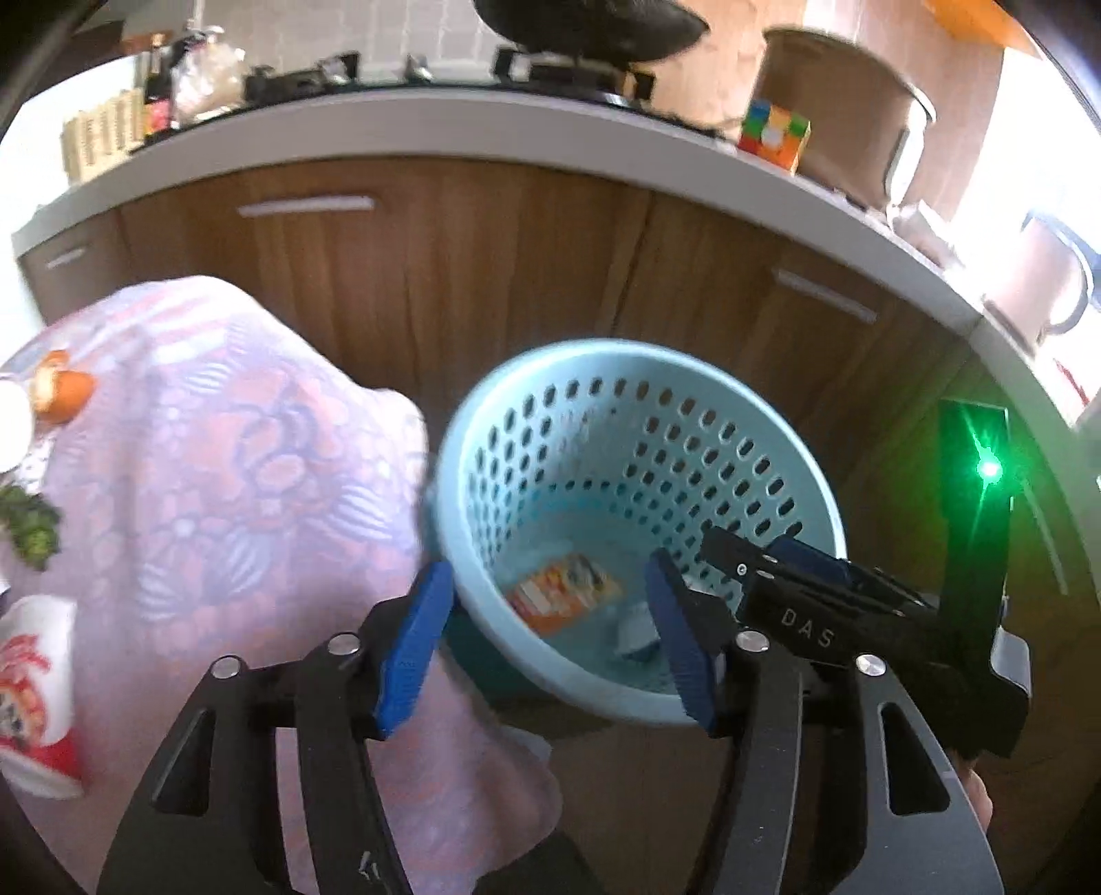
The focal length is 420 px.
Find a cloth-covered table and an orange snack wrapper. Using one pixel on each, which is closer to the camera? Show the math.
Cloth-covered table: at (228, 448), depth: about 14.4 cm
Orange snack wrapper: at (565, 593), depth: about 41.0 cm
Compare the depths: 14.4 < 41.0
Answer: cloth-covered table
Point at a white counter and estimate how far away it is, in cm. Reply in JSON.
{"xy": [413, 131], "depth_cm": 23.2}
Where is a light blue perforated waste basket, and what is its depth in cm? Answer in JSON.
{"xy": [792, 448], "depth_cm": 28.6}
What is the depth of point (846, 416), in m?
0.449
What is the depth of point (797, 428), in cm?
47.4
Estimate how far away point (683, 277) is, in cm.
34.0
